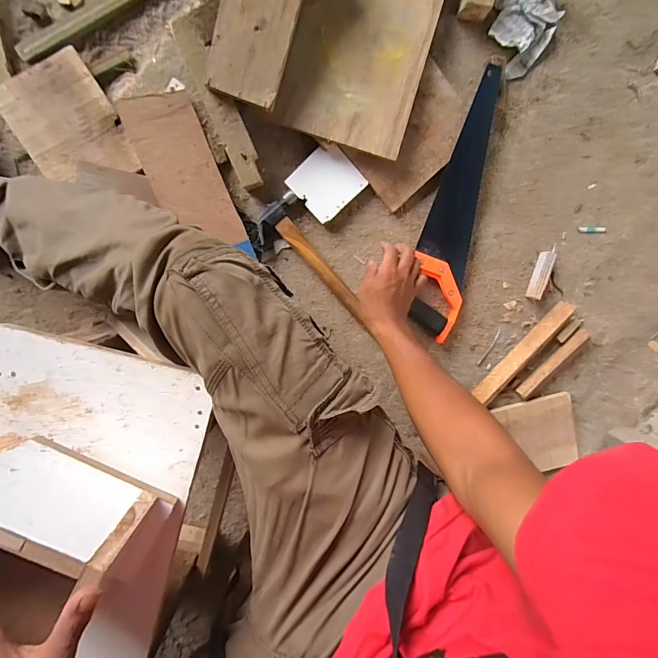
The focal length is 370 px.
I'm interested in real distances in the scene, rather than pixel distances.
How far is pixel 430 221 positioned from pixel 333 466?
17.69 inches

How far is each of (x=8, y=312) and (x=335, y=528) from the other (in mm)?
642

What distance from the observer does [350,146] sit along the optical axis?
0.586 m

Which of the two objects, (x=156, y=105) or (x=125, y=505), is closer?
(x=125, y=505)

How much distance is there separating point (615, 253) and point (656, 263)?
0.090m

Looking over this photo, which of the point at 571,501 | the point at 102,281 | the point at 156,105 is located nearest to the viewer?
the point at 571,501

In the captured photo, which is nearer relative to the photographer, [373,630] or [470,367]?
[373,630]

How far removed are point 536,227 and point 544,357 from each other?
0.785ft

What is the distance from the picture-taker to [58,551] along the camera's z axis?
283 mm

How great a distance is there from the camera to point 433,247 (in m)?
0.638

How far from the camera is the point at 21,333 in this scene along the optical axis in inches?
14.69

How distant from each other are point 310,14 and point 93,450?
672 millimetres

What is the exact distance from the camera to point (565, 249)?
2.213ft

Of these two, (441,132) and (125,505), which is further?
(441,132)

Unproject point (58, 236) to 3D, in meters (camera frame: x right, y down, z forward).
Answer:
(-0.315, -0.108, 0.433)

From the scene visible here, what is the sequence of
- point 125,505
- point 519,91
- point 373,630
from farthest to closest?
point 519,91 > point 125,505 > point 373,630

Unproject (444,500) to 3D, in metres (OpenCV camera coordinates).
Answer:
(0.120, 0.178, 0.386)

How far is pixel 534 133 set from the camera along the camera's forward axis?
0.644 metres

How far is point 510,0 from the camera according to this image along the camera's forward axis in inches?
23.43

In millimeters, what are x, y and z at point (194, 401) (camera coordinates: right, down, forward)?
(-142, 76, 390)

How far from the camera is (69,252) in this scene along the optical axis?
420 mm

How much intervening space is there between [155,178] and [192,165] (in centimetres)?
5.9

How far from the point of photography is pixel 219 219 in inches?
23.01
